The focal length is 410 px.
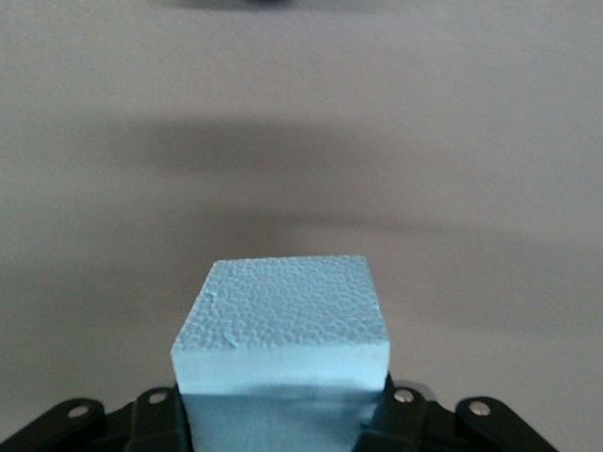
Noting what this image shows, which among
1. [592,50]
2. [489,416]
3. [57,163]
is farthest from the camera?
[57,163]

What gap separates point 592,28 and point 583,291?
15.8cm

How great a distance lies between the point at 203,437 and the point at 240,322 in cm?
3.4

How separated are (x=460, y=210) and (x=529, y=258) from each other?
56 millimetres

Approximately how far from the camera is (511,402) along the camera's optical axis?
30.2 centimetres

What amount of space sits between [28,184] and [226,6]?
6.97 inches

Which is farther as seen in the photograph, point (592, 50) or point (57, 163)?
point (57, 163)

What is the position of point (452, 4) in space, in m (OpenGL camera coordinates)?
(0.078, 0.114, -0.207)

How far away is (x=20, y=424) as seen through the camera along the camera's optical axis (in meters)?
0.372

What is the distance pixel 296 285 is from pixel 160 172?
0.534 feet

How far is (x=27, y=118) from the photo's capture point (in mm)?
256

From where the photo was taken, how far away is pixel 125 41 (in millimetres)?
232

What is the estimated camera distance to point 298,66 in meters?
0.227

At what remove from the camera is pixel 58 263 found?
29.7 cm

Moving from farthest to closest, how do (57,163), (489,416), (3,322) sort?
1. (3,322)
2. (57,163)
3. (489,416)

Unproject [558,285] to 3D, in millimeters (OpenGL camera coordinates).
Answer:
(167, -39, -261)

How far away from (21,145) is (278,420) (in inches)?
9.97

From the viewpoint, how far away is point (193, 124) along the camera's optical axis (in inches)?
9.70

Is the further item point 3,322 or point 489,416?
point 3,322

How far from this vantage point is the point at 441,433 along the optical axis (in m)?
0.106

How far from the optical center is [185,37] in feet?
0.746

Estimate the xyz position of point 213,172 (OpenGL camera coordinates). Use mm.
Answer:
(-55, 34, -257)
